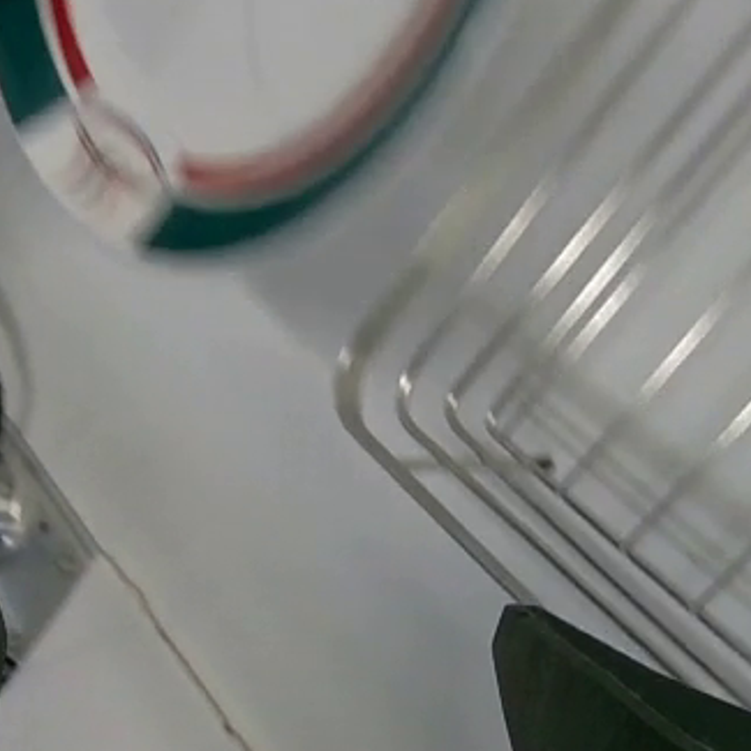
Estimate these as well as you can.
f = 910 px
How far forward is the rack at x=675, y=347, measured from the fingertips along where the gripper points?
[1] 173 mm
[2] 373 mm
1
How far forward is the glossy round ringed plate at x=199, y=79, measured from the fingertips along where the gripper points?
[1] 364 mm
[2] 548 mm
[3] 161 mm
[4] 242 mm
3
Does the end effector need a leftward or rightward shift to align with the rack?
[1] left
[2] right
2
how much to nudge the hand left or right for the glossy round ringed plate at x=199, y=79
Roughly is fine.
Left: 12 mm
